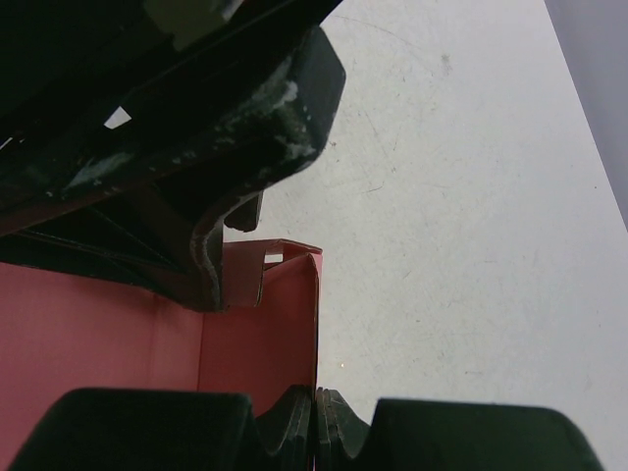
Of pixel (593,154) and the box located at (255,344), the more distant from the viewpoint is pixel (593,154).
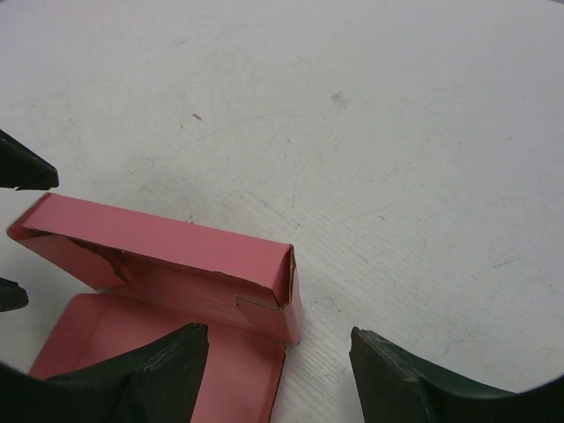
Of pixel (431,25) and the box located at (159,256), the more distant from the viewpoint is pixel (431,25).
